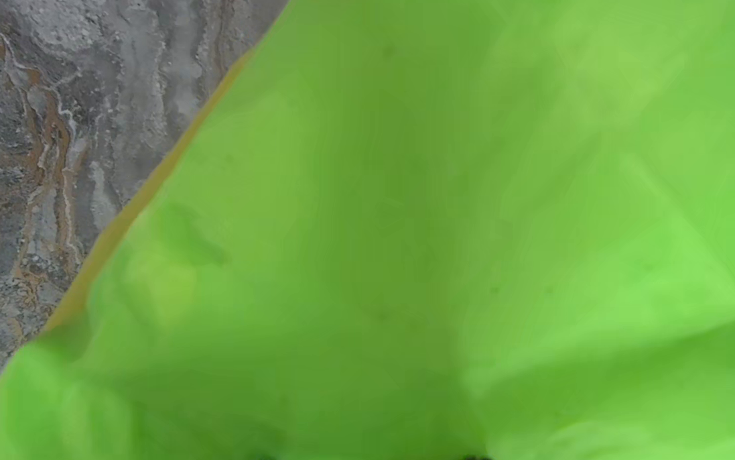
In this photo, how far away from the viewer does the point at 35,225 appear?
0.641ft

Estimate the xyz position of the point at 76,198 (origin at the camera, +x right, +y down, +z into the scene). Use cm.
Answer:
(-12.7, -1.3, 19.8)

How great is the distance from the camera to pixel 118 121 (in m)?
0.200

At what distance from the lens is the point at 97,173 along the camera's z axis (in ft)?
0.654

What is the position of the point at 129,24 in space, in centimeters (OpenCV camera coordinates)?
(-10.5, -8.5, 19.8)

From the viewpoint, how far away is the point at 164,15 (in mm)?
201

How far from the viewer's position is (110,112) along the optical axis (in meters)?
0.199

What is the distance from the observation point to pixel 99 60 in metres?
0.196

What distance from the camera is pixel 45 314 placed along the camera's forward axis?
0.198 meters

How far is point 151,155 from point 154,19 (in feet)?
0.184

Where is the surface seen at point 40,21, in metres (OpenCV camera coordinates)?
(-0.138, -0.083, 0.190)

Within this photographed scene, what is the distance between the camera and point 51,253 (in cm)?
19.8

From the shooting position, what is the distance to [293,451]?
97mm
